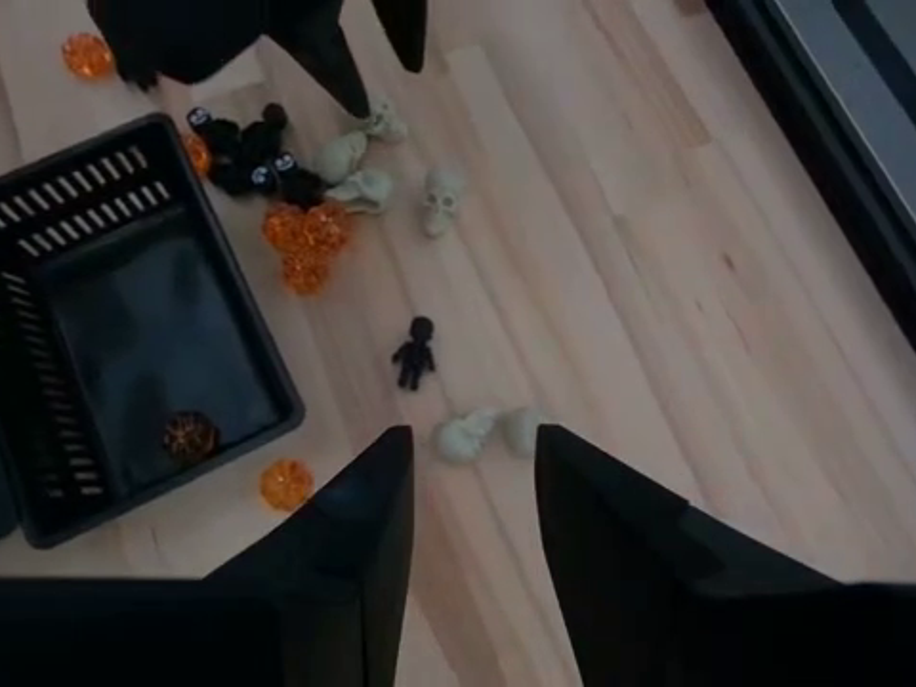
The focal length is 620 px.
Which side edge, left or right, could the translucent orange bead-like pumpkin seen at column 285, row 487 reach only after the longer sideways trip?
right
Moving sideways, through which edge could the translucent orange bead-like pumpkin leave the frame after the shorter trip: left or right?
left
